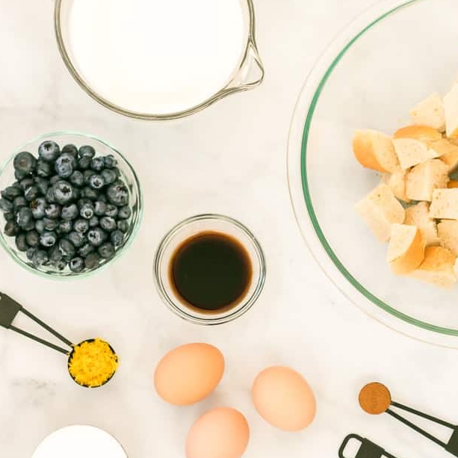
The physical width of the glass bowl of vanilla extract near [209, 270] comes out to 87 mm.
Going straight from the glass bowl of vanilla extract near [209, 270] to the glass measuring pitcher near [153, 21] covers 195 mm.
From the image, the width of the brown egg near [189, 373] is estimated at 45 mm.
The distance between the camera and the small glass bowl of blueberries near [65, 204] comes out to 891 mm.
